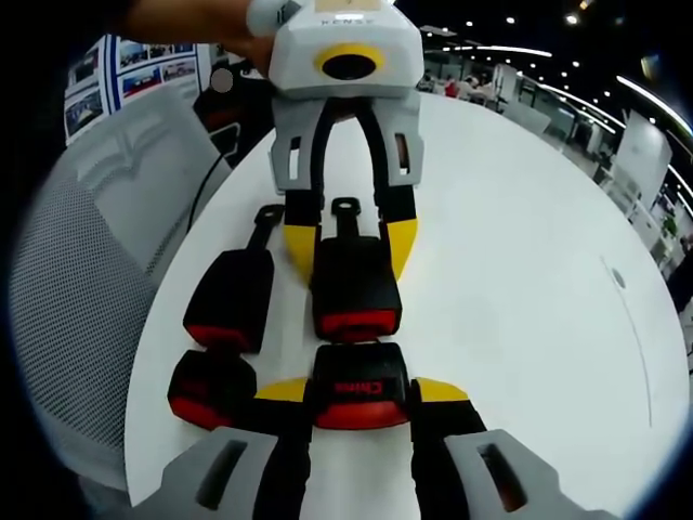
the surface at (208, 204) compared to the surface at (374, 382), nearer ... The surface at (374, 382).
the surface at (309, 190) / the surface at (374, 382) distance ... 12 cm.
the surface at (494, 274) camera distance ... 19 cm.
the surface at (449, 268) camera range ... 19 cm.
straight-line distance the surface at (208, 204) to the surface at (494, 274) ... 34 cm.
